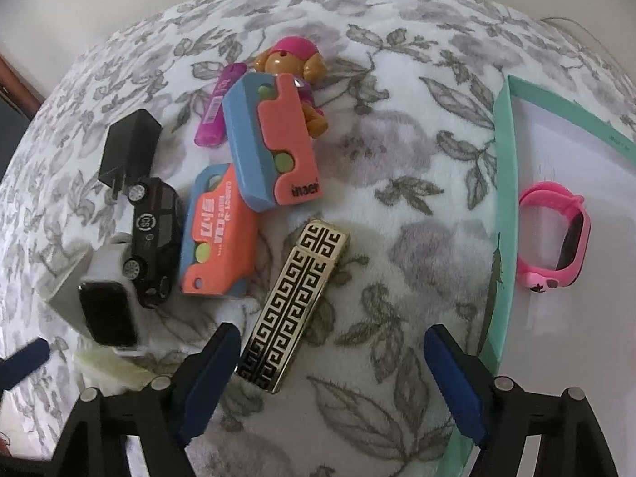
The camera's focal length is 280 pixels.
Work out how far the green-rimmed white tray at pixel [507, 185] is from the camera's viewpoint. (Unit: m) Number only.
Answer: 0.114
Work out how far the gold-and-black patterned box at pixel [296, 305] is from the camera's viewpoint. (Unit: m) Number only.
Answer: 0.117
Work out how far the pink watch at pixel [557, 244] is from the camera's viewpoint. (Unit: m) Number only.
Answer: 0.119
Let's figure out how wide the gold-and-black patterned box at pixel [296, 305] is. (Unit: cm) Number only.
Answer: 2.1
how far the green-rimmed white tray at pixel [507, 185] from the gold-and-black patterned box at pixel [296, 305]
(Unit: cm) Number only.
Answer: 11.4
